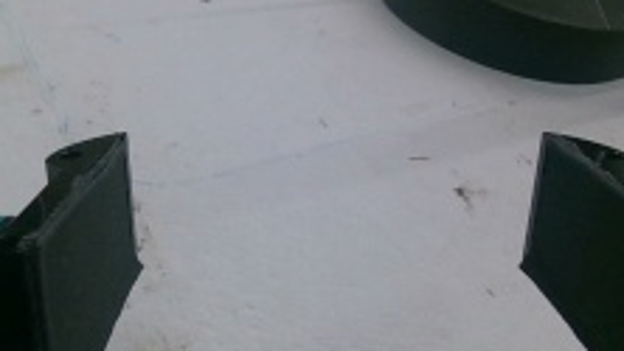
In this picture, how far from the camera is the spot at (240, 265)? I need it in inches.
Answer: About 7.0in
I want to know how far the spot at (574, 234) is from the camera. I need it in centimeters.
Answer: About 9.5cm
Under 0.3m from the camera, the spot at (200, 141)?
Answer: Yes
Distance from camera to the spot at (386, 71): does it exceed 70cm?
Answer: No
